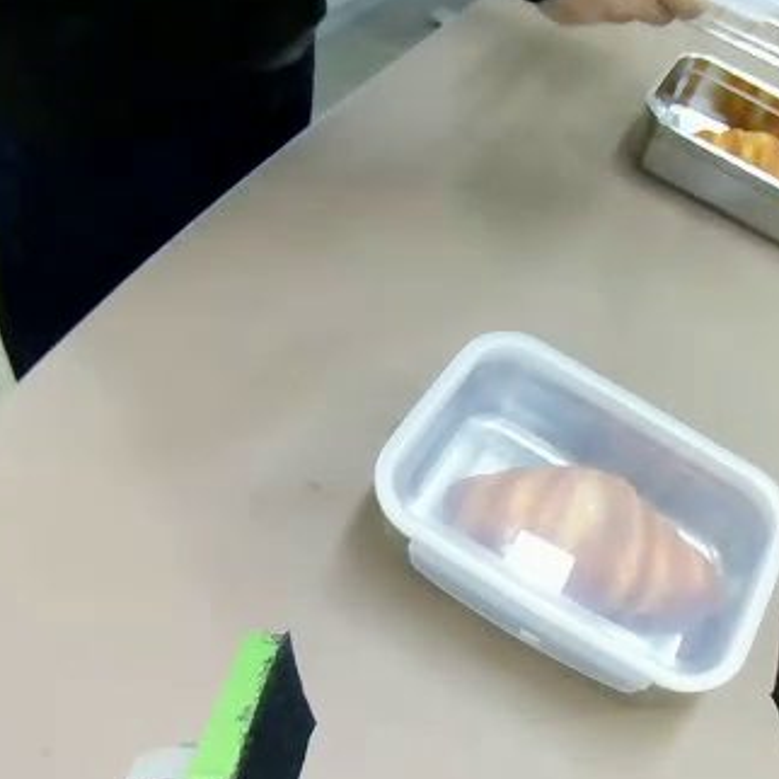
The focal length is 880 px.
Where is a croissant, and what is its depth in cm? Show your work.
Location: (642, 574)
Endpoints: (490, 474), (712, 607)
Apparent size = sqrt((712 - 490)^2 + (607 - 474)^2) = 259 px
Real size: about 13.5 cm
Distance from the camera = focal length * real size / apparent size = 880 * 13.5 / 259 = 45.9 cm
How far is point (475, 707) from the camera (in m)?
0.40
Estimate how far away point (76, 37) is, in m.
0.48
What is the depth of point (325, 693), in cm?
38.5
